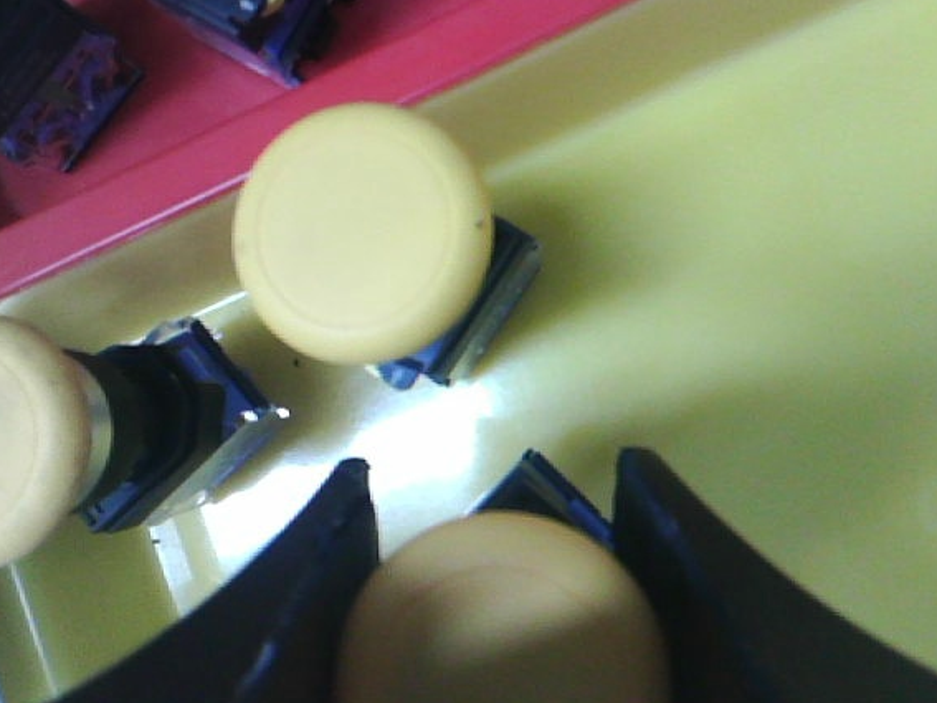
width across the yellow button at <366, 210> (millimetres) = 38
